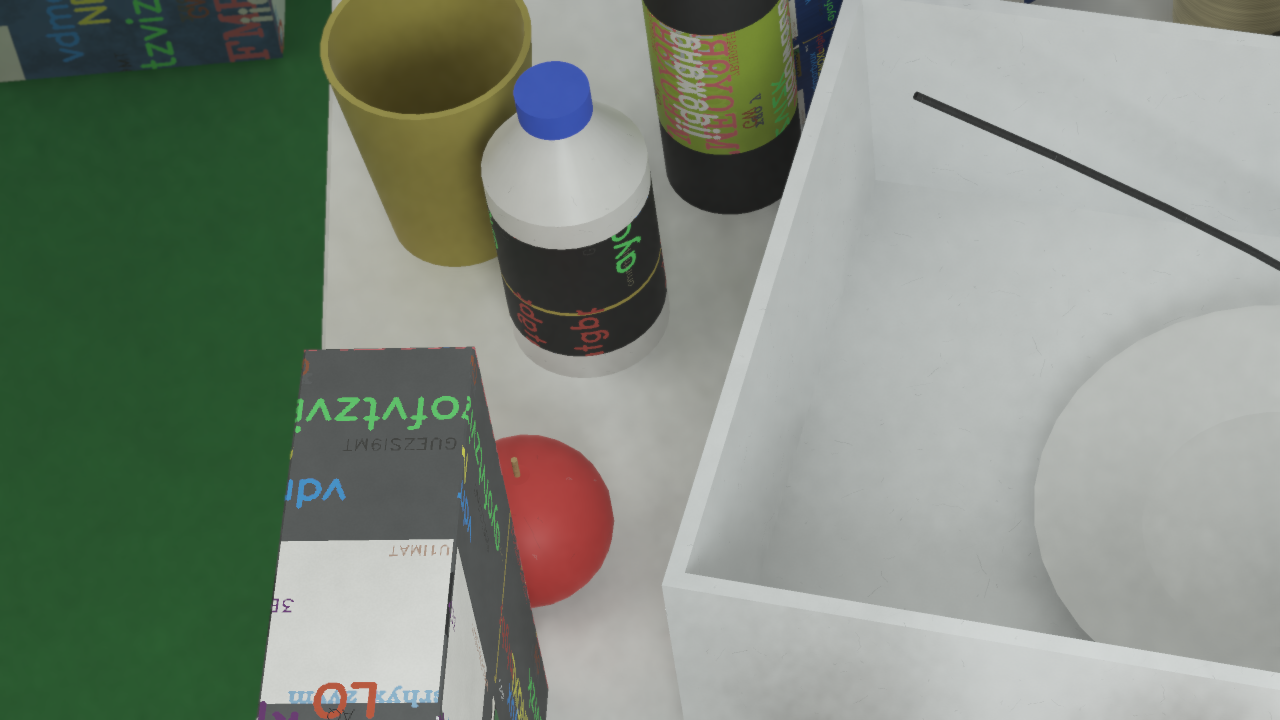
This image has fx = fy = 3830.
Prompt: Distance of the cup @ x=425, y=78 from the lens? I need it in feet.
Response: 5.4

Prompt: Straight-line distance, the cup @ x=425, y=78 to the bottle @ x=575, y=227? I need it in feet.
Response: 0.5

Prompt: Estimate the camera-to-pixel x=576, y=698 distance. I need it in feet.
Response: 4.9

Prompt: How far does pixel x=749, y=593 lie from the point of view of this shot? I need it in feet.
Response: 4.5

